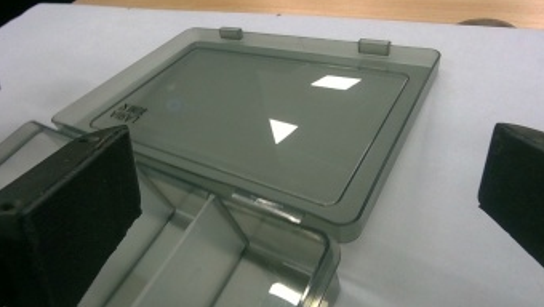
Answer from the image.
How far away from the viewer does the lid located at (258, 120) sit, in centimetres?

21.5 cm

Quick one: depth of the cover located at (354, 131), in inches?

7.4 in

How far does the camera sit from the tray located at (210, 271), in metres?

0.142 m

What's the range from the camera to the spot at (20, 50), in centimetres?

39.4 cm

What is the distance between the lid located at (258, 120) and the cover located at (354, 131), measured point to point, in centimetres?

6.0 cm

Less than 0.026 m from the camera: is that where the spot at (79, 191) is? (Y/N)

N

